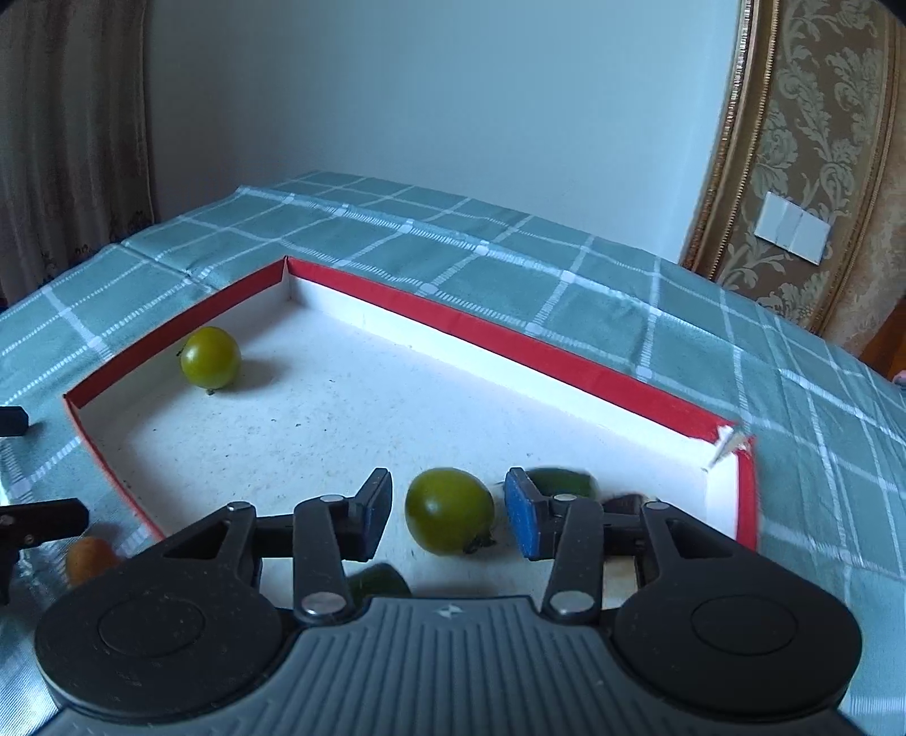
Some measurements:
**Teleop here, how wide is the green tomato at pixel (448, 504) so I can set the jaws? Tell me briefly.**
Roughly 3.2 cm.

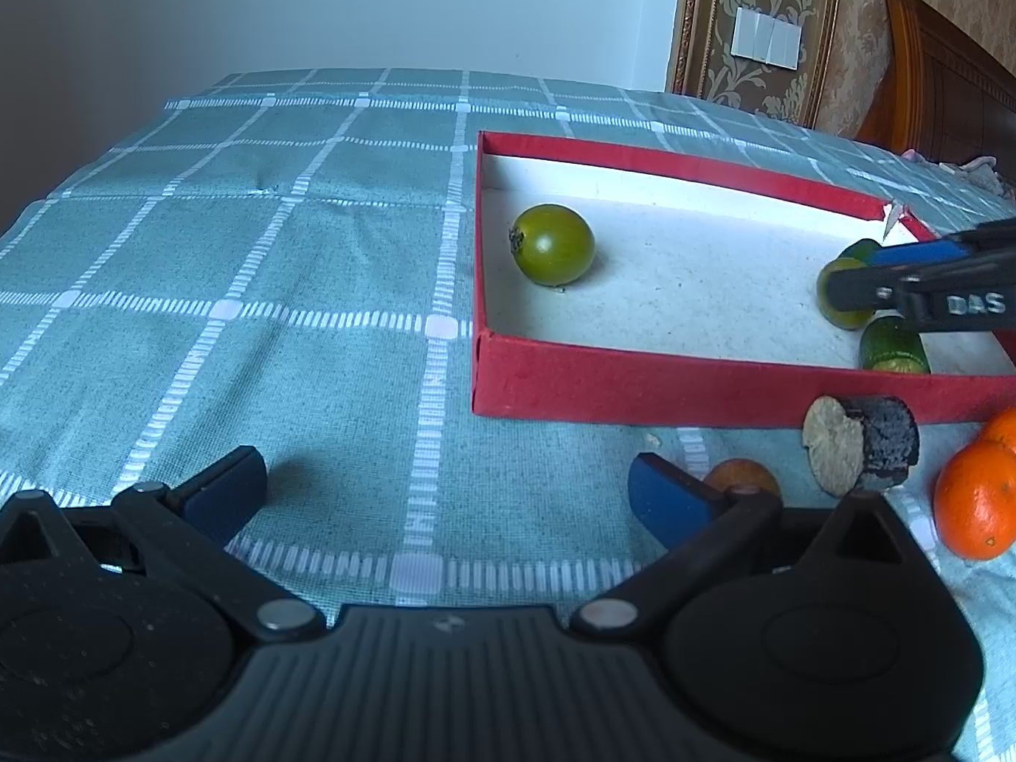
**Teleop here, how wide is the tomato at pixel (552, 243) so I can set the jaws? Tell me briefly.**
Roughly 3.4 cm.

